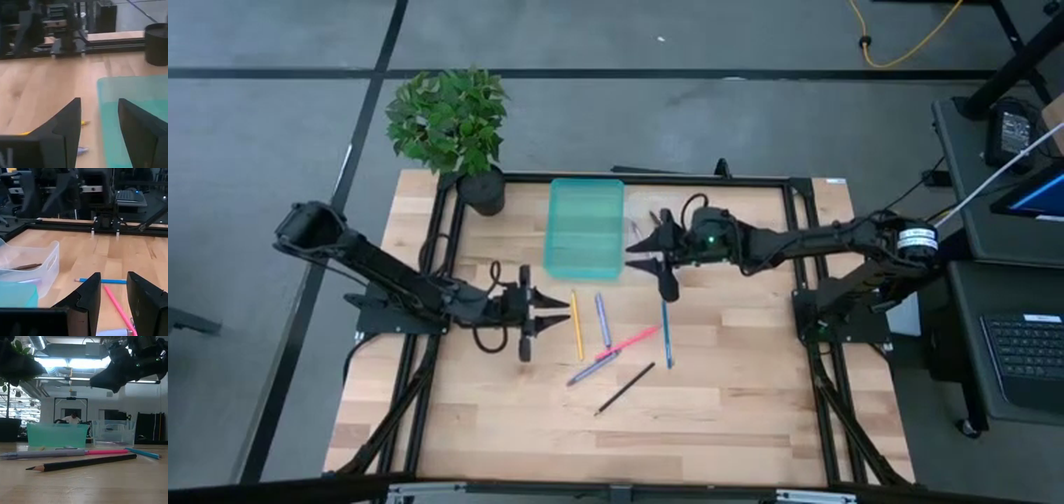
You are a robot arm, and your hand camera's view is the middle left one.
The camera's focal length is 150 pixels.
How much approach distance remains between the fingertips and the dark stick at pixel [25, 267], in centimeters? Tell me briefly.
Still 27.1 cm.

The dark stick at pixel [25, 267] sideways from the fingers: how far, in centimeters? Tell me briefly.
Roughly 21.4 cm left.

